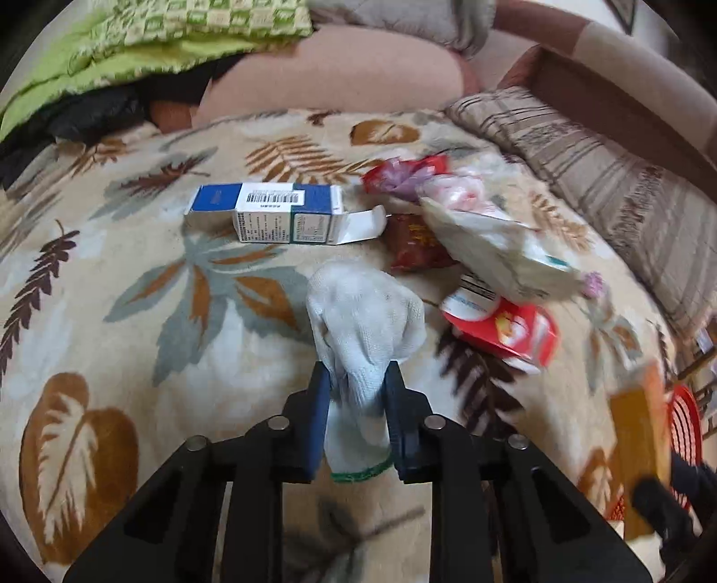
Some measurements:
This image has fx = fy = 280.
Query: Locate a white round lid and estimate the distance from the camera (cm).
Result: I can't spot any white round lid.
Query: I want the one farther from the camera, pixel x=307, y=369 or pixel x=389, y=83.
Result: Pixel x=389, y=83.
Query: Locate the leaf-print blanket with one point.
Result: x=134, y=278
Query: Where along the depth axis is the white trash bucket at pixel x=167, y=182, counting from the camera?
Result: This photo doesn't show any white trash bucket.
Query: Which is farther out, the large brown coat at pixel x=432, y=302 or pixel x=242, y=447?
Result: I don't see a large brown coat.
